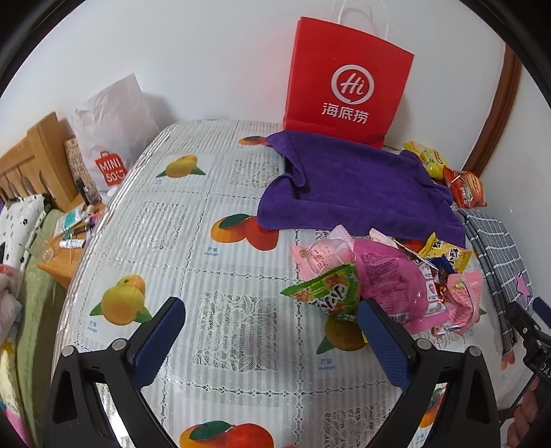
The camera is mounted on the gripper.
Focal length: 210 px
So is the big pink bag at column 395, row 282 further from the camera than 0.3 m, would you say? no
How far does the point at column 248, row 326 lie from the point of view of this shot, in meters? about 0.190 m
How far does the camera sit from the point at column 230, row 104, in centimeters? about 43.6 cm
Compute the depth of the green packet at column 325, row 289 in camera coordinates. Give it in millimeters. about 179 mm
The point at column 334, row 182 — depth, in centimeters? about 33.5 cm
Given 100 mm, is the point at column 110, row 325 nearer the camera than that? no
